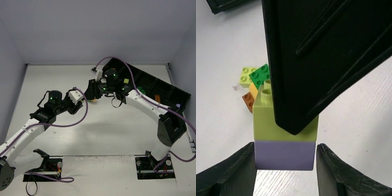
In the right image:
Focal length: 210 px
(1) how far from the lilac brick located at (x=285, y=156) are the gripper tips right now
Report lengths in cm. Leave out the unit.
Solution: 3.3
